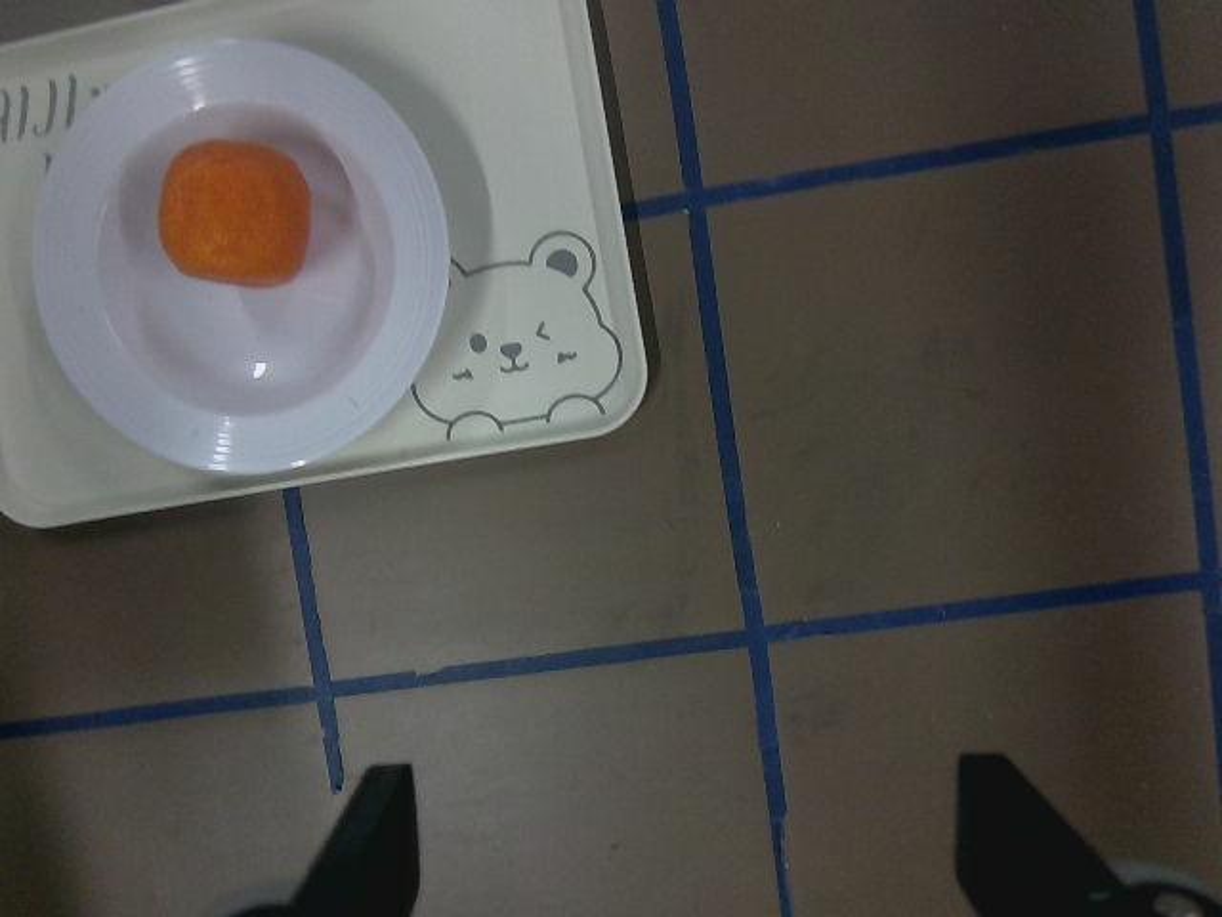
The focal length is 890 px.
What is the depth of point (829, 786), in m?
0.48
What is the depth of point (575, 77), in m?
0.46
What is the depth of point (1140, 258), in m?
0.45
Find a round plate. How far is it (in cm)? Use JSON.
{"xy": [239, 381], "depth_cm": 49.1}
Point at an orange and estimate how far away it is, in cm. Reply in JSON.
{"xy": [235, 199], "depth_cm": 42.9}
